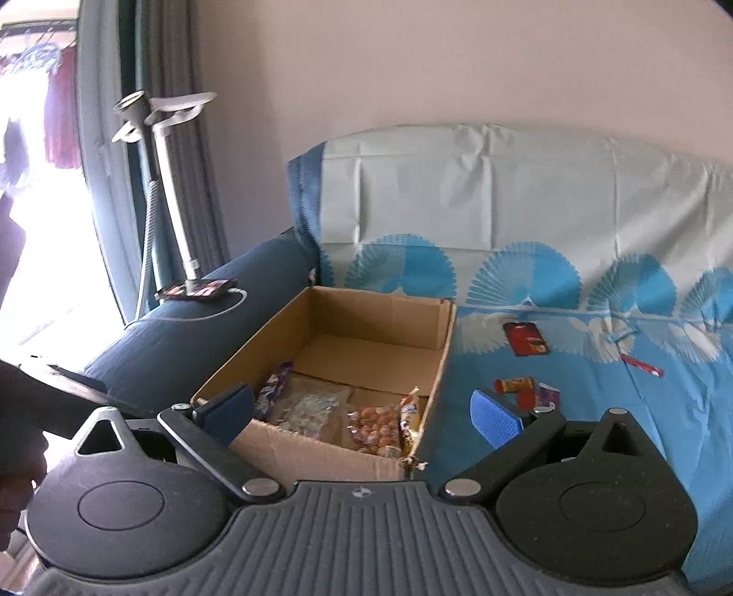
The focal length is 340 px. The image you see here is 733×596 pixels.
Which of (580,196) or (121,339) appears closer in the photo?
(121,339)

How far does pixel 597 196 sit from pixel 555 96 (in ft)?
0.989

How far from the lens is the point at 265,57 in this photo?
850 mm

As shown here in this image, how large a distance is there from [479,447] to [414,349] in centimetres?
23.2

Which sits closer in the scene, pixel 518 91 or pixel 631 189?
pixel 631 189

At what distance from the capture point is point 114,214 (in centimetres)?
95.8

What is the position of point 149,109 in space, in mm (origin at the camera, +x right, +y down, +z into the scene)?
(-540, -501, 637)

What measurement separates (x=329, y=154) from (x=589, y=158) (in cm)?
63.7

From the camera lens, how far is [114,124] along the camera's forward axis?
80.6 centimetres

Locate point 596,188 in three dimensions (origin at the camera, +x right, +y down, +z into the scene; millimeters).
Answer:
(538, -274, 623)

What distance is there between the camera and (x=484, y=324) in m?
0.721

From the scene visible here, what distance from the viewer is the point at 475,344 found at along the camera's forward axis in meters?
0.666

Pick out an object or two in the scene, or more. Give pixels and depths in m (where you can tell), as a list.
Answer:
- flat red packet (526, 338): 0.653 m
- blue patterned sofa cover (596, 413)
- thin red stick (642, 366): 0.512 m

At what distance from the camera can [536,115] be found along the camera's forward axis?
71.2 cm

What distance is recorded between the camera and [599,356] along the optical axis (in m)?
0.564

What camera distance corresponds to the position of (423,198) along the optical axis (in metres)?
0.756

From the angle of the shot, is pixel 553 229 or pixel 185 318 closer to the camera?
pixel 185 318

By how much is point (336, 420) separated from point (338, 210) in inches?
20.63
